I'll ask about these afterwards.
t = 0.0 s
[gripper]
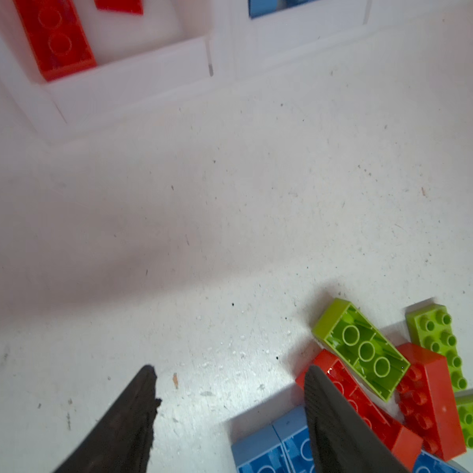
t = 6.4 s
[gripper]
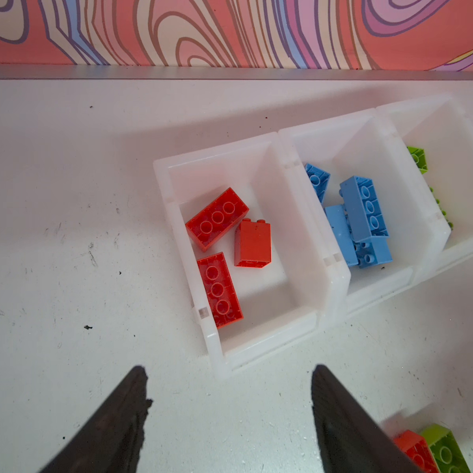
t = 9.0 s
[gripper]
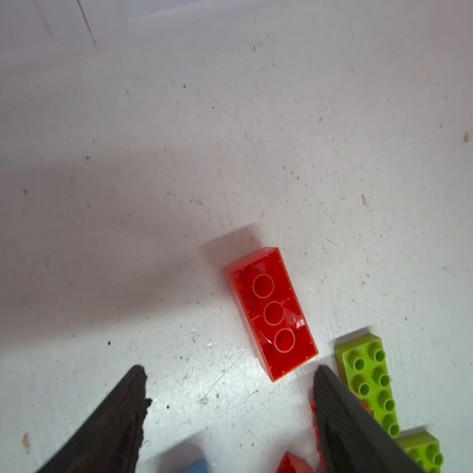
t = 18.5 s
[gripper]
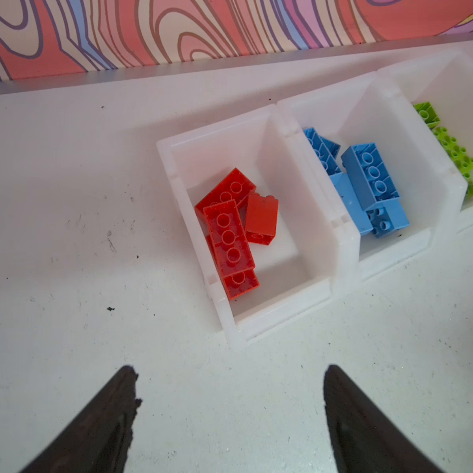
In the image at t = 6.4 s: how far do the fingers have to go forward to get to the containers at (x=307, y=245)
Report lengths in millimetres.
145 mm
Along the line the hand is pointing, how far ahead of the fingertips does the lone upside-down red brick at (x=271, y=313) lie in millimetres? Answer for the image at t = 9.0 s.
54 mm
